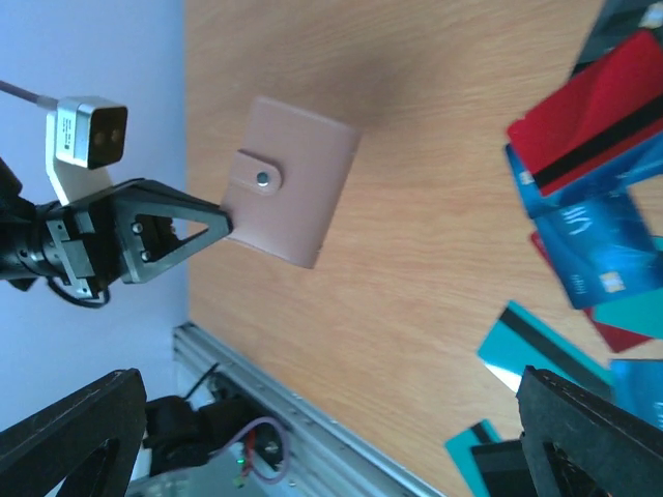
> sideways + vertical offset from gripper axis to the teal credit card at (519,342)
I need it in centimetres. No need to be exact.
13 cm to the right; 11 cm down.
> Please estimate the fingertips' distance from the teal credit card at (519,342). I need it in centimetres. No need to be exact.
Approx. 23 cm.
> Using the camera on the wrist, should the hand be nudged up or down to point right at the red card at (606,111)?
Up.
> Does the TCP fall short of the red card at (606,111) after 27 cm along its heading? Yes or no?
No.
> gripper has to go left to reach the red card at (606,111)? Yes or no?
No.
